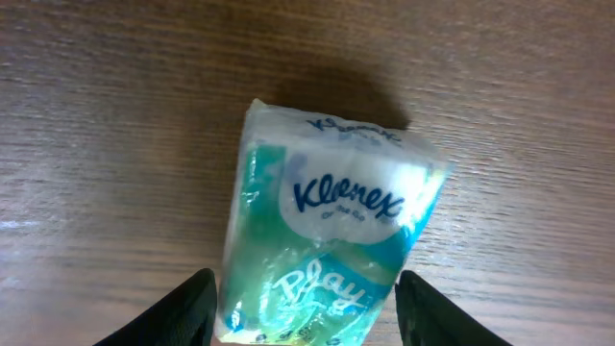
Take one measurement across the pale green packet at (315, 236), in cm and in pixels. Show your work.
Actual size ≈ 4.7 cm
Endpoints: (231, 219), (406, 255)
Size in the image = √((406 − 231)² + (255 − 219)²) = 179 px
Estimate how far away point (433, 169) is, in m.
0.08
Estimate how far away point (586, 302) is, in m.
0.14
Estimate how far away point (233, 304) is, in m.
0.09
